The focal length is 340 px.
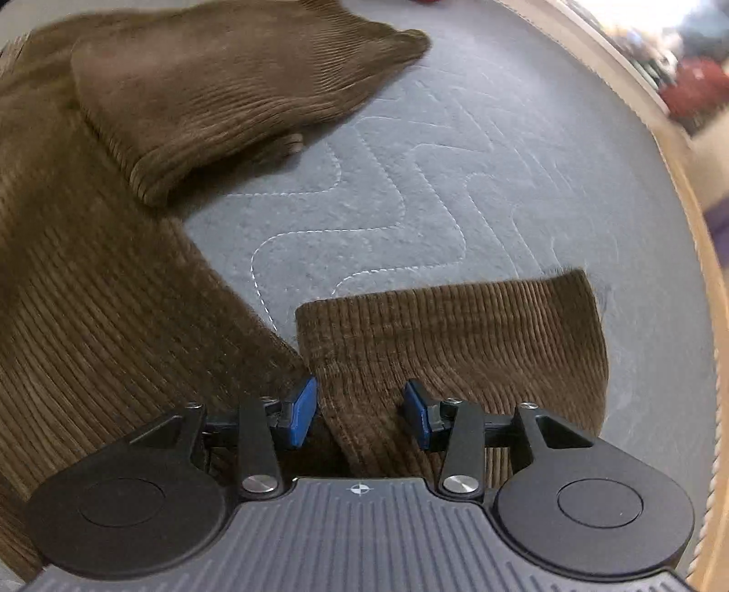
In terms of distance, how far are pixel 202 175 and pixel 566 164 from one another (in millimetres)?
356

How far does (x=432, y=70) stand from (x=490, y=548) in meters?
0.378

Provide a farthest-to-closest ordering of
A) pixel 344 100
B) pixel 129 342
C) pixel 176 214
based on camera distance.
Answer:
pixel 344 100
pixel 176 214
pixel 129 342

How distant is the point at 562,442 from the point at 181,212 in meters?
0.186

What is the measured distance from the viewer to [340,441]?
0.404 ft

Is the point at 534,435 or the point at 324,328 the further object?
the point at 324,328

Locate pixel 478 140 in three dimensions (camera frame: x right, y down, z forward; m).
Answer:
(0.100, -0.146, 0.256)

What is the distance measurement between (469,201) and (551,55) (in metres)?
0.705

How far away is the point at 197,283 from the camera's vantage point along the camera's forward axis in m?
0.142

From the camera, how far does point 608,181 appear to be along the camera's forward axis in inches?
13.41

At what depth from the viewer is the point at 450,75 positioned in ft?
0.964

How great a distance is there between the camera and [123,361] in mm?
119

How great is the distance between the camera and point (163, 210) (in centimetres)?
14.9

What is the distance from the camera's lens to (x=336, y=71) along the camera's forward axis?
0.229 m

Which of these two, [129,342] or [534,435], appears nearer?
[534,435]

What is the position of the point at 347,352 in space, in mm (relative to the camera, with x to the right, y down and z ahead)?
(-6, 18, 141)

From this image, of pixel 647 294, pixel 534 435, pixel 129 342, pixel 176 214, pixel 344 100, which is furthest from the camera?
pixel 647 294

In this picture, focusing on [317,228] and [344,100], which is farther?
[344,100]

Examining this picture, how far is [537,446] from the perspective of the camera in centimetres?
6.8

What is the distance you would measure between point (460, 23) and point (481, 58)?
14.5 centimetres

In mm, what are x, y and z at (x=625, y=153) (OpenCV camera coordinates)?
(486, -288, 438)

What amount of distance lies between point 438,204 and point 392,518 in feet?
0.638

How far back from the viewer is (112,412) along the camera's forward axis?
110 mm
